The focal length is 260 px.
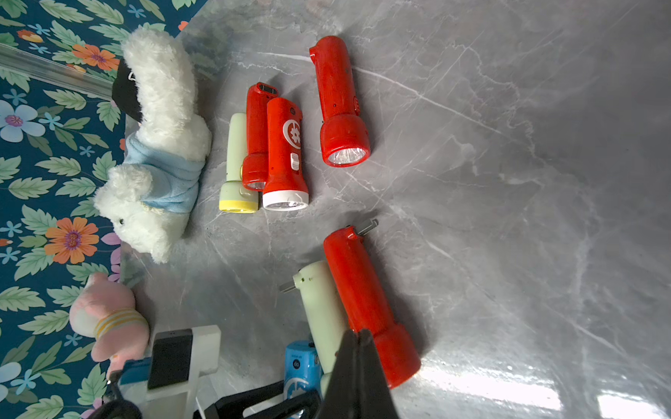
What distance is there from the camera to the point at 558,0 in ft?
0.534

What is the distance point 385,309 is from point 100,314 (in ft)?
1.837

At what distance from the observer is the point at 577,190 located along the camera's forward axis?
15.4 centimetres

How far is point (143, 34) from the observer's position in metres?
0.304

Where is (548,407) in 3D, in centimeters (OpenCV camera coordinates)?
(13.6, 11.8, 16.1)

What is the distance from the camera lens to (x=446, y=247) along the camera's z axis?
202 millimetres

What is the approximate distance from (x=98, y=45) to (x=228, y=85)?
0.448 metres

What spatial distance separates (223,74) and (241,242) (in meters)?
0.267

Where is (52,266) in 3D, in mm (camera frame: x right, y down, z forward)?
(-630, 117, 618)

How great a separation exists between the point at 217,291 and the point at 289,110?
0.903 feet

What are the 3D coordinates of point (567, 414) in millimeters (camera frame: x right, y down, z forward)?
(144, 119, 155)

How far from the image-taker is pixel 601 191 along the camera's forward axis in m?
0.147

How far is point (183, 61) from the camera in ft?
1.079

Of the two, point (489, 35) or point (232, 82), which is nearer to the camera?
point (489, 35)

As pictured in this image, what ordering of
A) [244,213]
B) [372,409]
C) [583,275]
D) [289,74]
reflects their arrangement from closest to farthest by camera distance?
[372,409]
[583,275]
[289,74]
[244,213]

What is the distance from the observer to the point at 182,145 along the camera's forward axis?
1.240 ft

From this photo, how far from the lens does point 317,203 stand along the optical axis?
289mm

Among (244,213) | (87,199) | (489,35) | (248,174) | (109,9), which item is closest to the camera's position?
(489,35)

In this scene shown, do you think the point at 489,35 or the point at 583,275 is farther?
the point at 489,35

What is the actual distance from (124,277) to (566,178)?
0.827 meters

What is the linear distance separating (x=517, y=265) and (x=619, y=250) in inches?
2.09

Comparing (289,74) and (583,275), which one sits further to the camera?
(289,74)

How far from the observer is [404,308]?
0.222 metres
